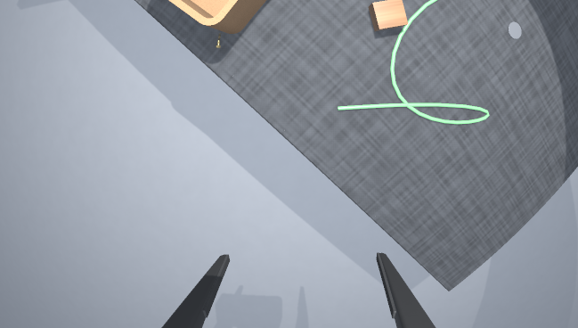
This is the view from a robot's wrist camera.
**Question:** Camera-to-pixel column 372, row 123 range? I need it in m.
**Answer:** 0.349 m.

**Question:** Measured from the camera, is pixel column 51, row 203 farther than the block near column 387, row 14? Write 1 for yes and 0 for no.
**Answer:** 1

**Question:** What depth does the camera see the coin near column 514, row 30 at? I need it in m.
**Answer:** 0.292 m.

